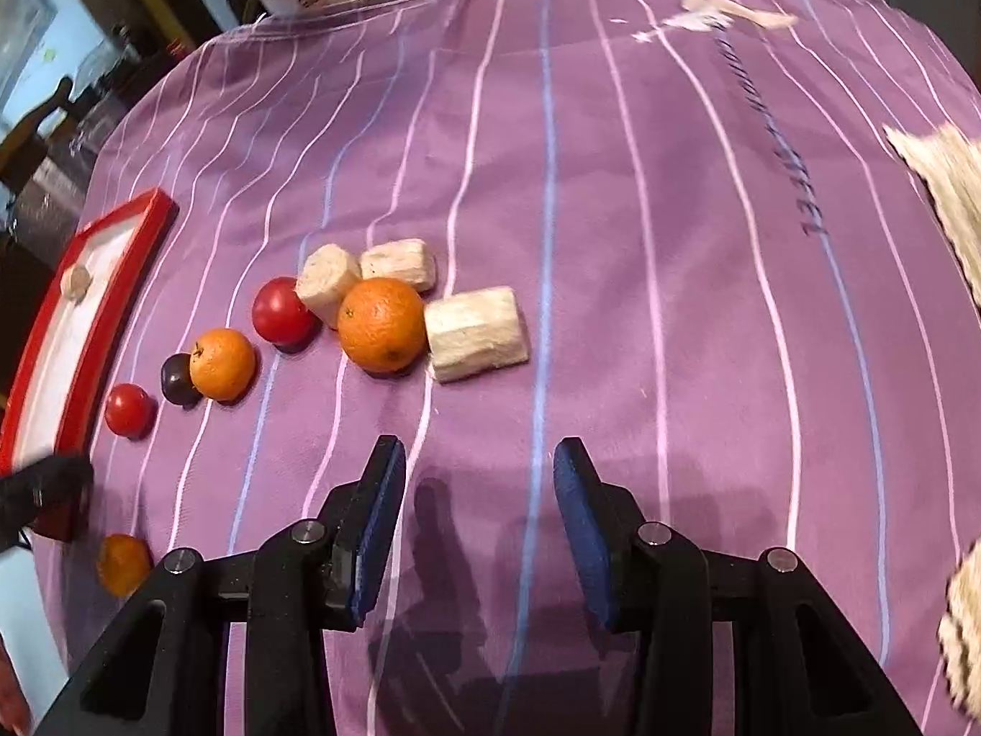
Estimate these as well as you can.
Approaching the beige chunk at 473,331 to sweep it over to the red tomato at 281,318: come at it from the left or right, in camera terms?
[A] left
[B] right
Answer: B
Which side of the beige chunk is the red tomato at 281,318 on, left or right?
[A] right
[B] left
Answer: B
